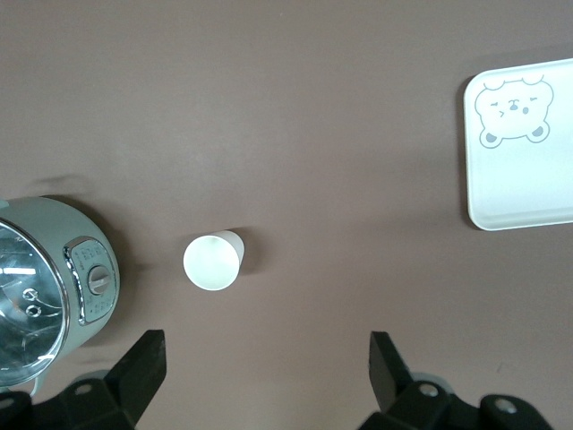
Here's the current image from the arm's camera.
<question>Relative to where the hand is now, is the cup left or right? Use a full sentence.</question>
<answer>From the hand's current position, the cup is to the left.</answer>
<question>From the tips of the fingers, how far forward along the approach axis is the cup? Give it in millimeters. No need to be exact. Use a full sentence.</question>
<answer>Moving straight along its axis, the tool tip reaches the level of the cup after 297 mm.</answer>
